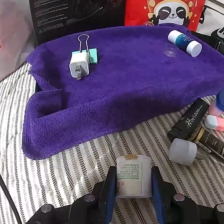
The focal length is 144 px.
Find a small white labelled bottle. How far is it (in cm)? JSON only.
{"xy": [133, 177], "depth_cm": 9.6}
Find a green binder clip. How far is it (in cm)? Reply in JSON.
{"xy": [91, 54], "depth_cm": 19.6}
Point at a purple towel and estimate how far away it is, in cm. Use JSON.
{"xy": [131, 84], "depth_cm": 18.2}
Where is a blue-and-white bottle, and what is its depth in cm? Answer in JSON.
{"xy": [185, 43], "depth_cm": 24.0}
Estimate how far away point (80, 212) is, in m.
0.061
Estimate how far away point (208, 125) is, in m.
0.160
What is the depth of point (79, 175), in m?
0.122
